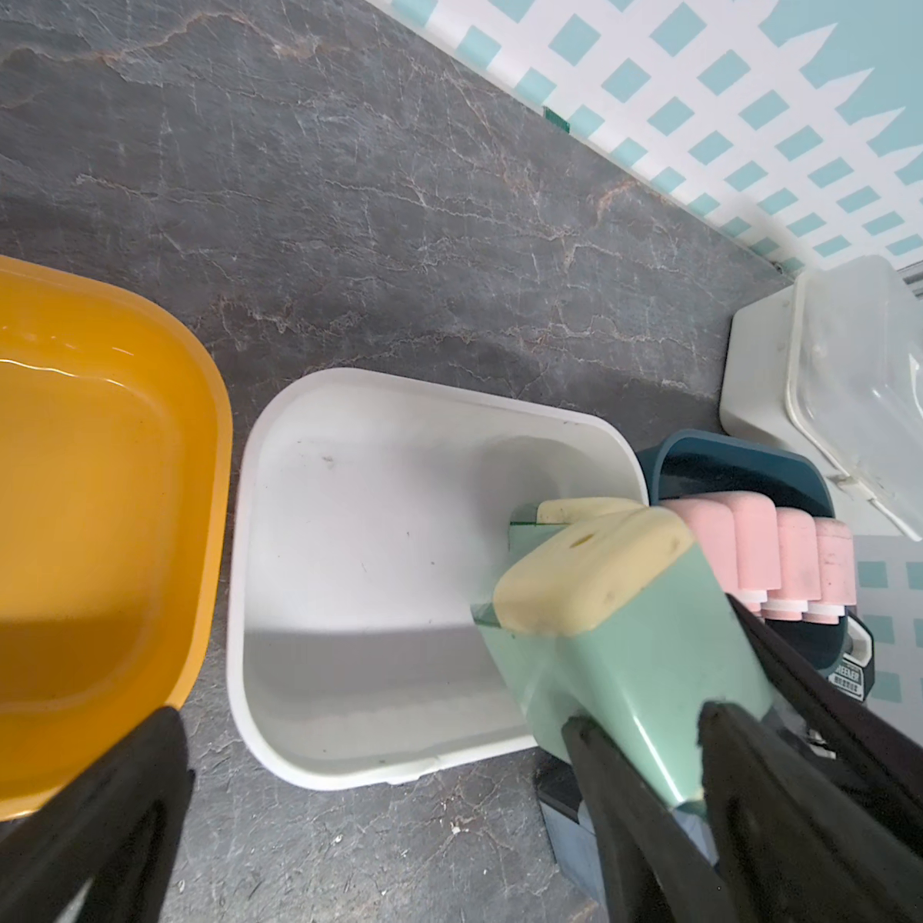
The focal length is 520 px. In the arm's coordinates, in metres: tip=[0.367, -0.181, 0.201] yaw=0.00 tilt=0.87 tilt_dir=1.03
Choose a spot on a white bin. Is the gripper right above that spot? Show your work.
White bin: pixel (392, 469)
Where the gripper would land: (239, 645)
Gap right in the picture ≈ 0.079 m
Gap up in the picture ≈ 0.088 m
Picture right, in the arm's axes = (cos(yaw), sin(yaw)) = (cos(0.00), sin(0.00)) = (1.000, 0.000)
Picture up, in the arm's axes = (-sin(yaw), cos(yaw)) = (0.000, 1.000)
Move = gap right * picture right + gap up * picture up = 0.079 * (1.000, 0.000) + 0.088 * (0.000, 1.000) = (0.079, 0.088) m
Goal = tip + move = (0.367, -0.181) + (0.079, 0.088) = (0.446, -0.093) m
Length of the move = sqrt(0.079^2 + 0.088^2) = 0.118 m
Lined up (within 0.02 m)? 0.118 >= 0.02, so no
